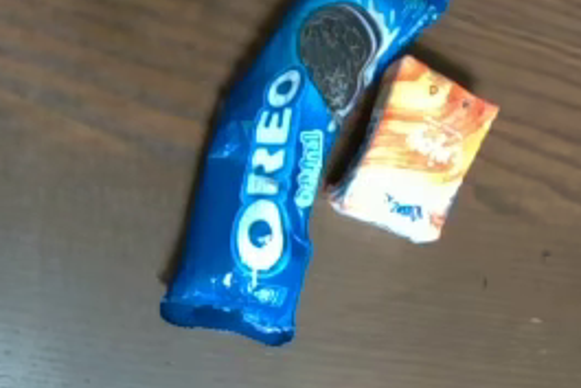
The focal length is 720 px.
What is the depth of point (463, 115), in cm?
32.1
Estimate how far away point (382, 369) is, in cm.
35.7
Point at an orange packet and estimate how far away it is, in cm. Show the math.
Location: (395, 194)
Endpoints: (380, 223), (446, 80)
Apparent span = sqrt((446 - 380)**2 + (223 - 80)**2) = 157 px
Actual span ~ 7.0 cm
Depth = focal length * actual span / apparent span = 720 * 7.0 / 157 = 32.1 cm
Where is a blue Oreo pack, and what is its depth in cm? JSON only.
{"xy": [367, 7], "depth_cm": 30.5}
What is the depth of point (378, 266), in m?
0.352
